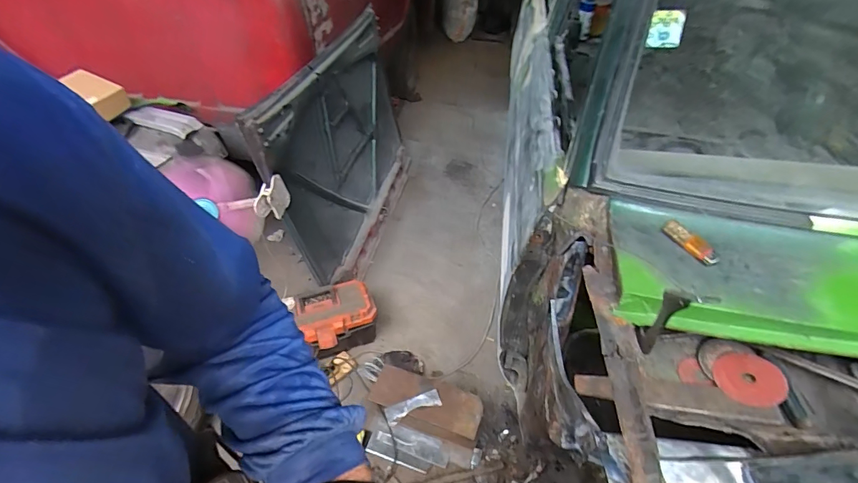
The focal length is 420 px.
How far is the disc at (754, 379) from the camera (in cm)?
57.0
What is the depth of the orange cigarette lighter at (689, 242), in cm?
56.2
